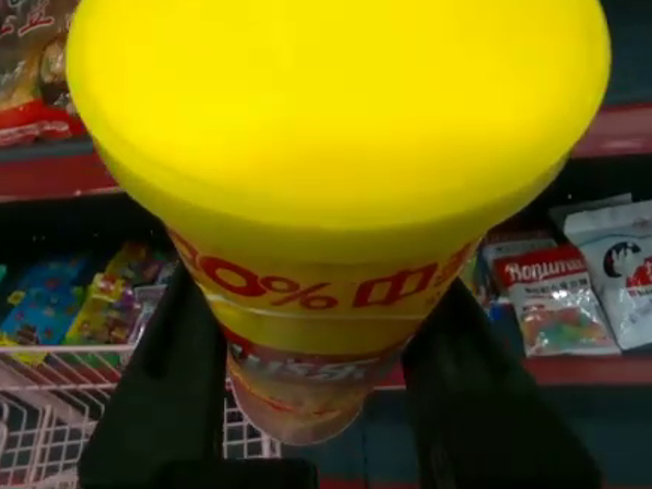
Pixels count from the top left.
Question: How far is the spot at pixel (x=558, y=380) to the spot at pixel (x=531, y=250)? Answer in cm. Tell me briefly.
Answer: Somewhere around 20.5 centimetres.

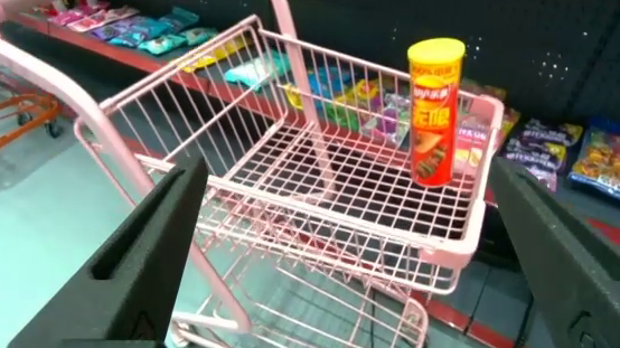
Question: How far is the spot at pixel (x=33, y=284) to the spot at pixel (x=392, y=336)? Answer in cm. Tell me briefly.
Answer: Somewhere around 118.4 centimetres.

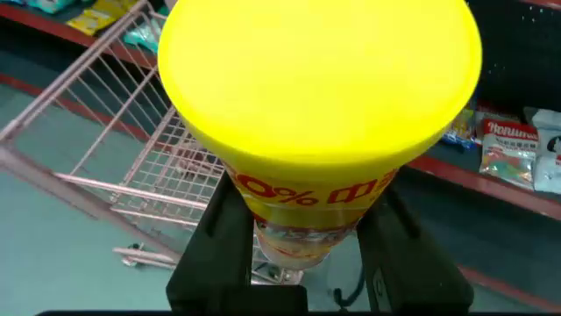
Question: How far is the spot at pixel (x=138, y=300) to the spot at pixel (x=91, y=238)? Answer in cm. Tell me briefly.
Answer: Somewhere around 29.7 centimetres.

